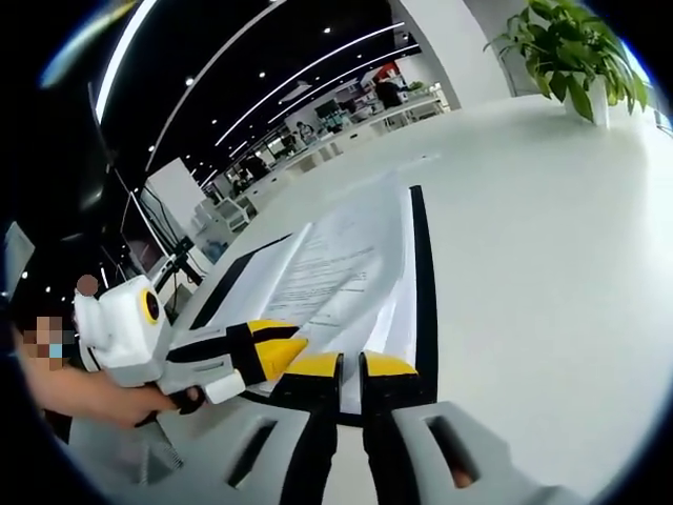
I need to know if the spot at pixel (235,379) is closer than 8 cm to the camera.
No
